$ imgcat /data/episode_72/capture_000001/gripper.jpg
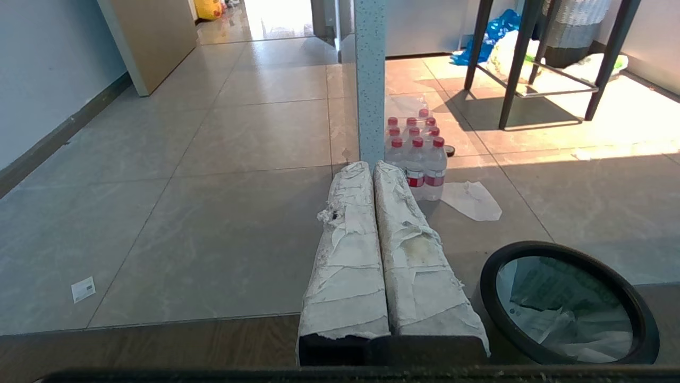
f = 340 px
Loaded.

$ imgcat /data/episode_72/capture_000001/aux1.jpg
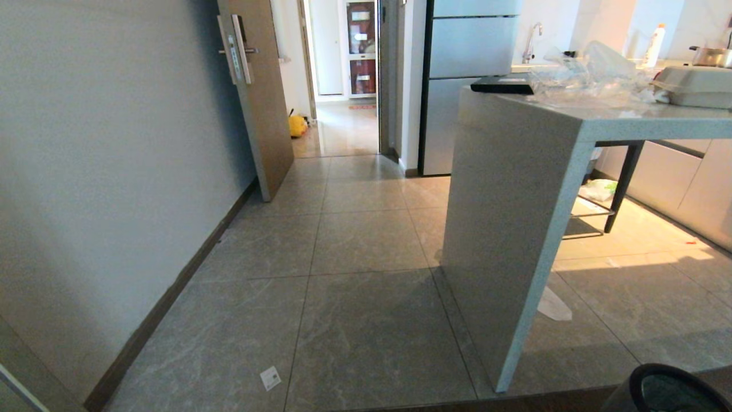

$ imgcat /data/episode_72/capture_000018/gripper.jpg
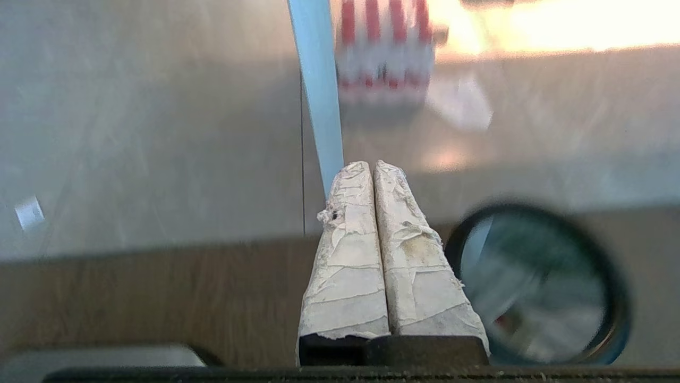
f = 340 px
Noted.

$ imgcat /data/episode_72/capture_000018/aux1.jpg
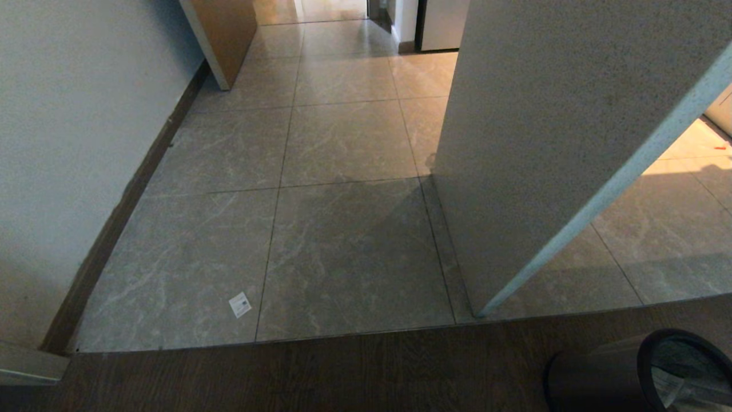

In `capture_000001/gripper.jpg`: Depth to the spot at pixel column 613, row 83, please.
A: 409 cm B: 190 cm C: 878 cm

B

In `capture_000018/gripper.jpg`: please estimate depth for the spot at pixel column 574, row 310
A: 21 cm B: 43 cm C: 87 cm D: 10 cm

B

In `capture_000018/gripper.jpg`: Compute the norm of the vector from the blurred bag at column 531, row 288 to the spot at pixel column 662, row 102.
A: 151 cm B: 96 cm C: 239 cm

B

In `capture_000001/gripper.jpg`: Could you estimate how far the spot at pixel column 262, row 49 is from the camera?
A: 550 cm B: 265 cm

B

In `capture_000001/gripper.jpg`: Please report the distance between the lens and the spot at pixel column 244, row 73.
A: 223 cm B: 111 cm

A

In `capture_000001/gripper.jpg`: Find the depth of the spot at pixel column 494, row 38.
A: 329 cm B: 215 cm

B

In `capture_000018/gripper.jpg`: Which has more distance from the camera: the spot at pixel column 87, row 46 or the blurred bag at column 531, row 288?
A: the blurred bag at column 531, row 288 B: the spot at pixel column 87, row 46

B

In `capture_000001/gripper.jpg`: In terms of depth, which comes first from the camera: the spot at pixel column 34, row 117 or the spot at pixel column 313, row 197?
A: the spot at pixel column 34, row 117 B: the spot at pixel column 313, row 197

B

